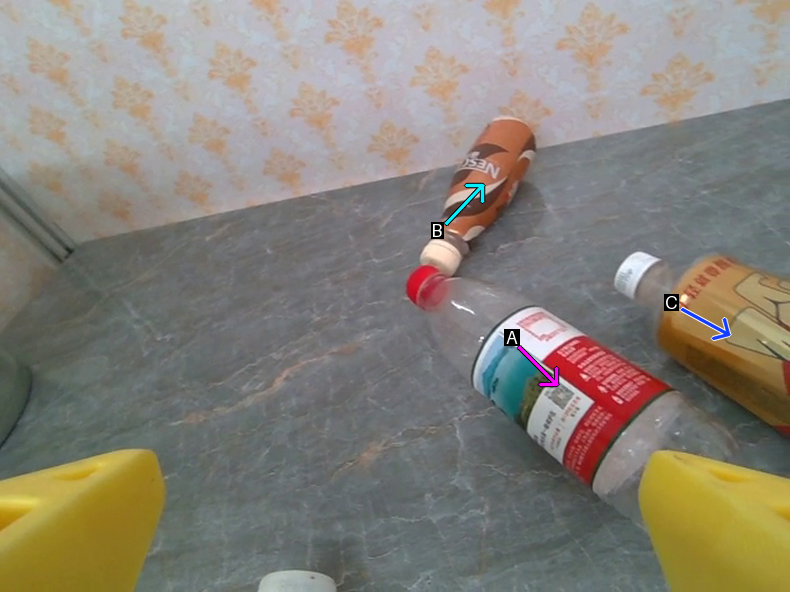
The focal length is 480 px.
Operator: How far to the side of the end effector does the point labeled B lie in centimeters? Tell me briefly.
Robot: Roughly 7.0 centimetres to the right for the point labeled B.
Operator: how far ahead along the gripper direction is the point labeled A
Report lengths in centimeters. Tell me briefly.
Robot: 13.4 centimetres forward.
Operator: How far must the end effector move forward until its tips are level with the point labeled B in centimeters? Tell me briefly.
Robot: It's 34.2 centimetres.
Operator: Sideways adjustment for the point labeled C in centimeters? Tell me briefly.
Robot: 16.5 centimetres to the right.
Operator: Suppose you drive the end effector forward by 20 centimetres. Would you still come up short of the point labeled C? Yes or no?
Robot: No
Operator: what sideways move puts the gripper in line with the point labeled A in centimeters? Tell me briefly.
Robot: Close to 8.0 centimetres to the right.
